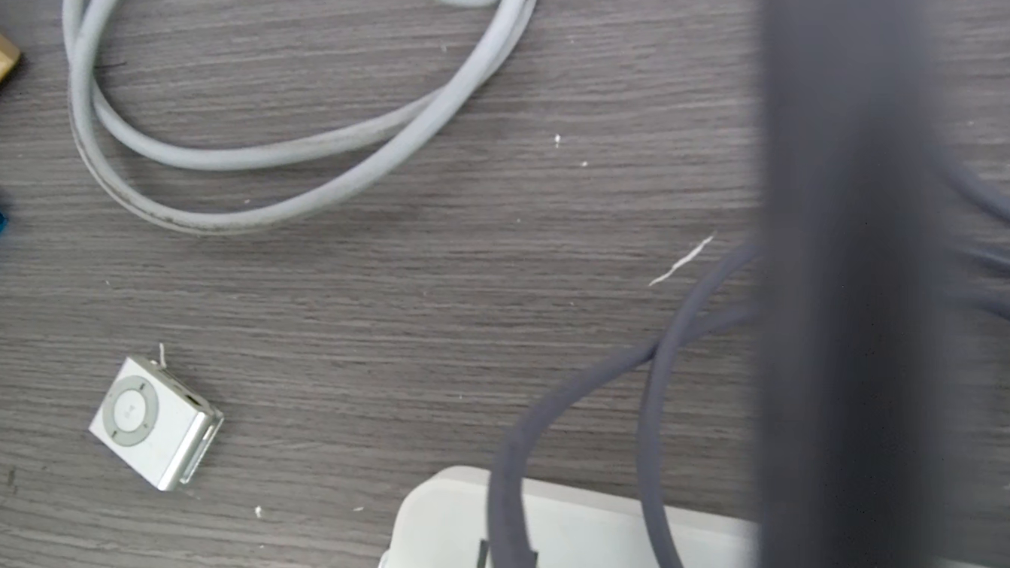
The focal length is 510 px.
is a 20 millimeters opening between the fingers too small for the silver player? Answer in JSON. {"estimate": true}
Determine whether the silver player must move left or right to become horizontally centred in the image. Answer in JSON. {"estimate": "right"}
